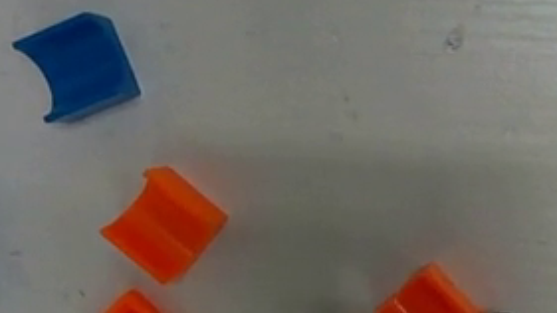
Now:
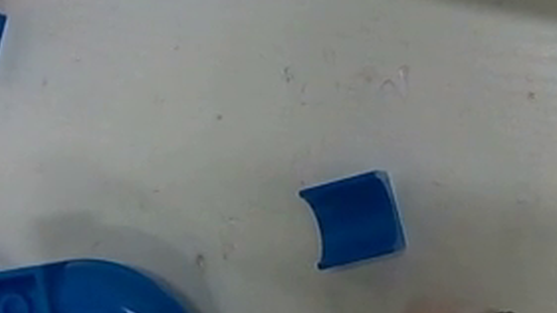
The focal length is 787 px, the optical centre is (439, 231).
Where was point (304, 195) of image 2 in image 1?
[19, 46]
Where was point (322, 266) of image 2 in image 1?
[49, 119]
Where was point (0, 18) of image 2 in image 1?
out of view
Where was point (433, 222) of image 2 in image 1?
[164, 65]
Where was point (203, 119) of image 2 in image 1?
out of view
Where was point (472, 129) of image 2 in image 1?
out of view
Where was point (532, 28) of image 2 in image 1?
out of view
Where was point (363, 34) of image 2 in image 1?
out of view
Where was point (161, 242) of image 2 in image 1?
out of view
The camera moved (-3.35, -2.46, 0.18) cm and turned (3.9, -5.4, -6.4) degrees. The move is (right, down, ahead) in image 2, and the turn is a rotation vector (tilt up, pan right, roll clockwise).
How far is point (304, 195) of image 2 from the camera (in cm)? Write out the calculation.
Same point in image 1: (19, 46)
Lens distortion: small
With the camera's turn undone = (19, 46) rotated by (-3.9, 5.4, 6.4) degrees = (134, 69)
Parallax in x = 134 - 304 = -170 px
Pixels from centre = 134 - 439 = -305 px
Depth = (focal length * move right - pixels from centre * move ahead) / parallax = (787 * (-3.35) - (-305) * 0.18) / (-170) = (-2636.45 - (-54.9)) / (-170) = -2581.55 / (-170) = 15.2 cm
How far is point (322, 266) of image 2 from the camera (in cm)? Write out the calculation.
Same point in image 1: (49, 119)
Lens distortion: small
With the camera's turn undone = (49, 119) rotated by (-3.9, 5.4, 6.4) degrees = (151, 140)
Parallax in x = 151 - 322 = -171 px
Pixels from centre = 151 - 439 = -288 px
Depth = (focal length * move right - pixels from centre * move ahead) / parallax = (787 * (-3.35) - (-288) * 0.18) / (-171) = (-2636.45 - (-51.84)) / (-171) = -2584.61 / (-171) = 15.1 cm
